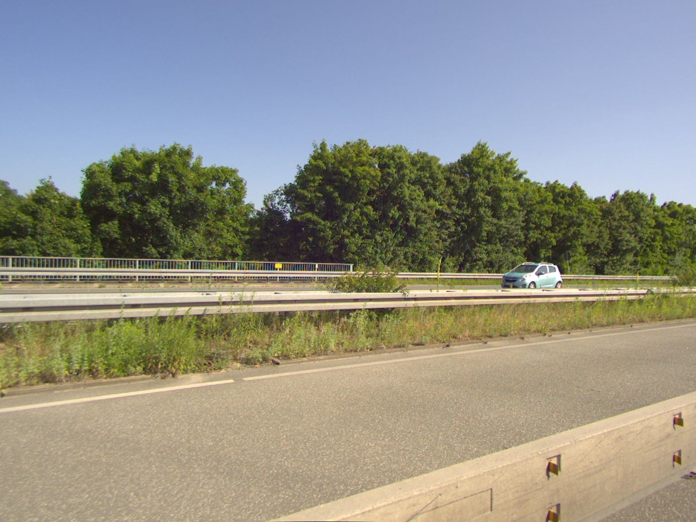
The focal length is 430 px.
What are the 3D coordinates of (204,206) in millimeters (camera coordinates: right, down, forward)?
(-7824, -2822, 22908)

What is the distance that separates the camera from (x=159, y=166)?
71.5 ft

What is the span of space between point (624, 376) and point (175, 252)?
808 inches

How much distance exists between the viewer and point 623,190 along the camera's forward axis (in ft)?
162

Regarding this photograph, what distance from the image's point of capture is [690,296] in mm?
14761

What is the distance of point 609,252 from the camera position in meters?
48.2

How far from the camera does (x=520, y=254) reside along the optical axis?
127ft

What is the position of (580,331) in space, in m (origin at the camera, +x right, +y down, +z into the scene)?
(5.56, 1.62, 10.57)

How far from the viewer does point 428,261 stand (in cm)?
3263

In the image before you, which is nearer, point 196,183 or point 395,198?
point 196,183

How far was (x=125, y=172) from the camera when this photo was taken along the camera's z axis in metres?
21.3

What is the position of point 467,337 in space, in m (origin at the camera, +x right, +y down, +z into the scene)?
(2.41, 1.49, 8.78)

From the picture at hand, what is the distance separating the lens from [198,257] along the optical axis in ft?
83.4

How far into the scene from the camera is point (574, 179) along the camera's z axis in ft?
143

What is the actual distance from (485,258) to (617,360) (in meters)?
30.0

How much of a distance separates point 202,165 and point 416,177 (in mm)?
15020

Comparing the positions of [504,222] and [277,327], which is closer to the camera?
[277,327]

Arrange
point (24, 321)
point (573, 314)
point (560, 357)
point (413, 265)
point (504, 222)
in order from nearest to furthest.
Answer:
point (24, 321) → point (560, 357) → point (573, 314) → point (413, 265) → point (504, 222)

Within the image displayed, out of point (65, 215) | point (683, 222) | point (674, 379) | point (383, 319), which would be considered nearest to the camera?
point (674, 379)

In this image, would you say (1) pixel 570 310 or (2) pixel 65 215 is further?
(2) pixel 65 215

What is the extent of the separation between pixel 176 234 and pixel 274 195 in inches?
480

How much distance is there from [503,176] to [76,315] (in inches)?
1407

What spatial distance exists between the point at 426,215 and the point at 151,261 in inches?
733
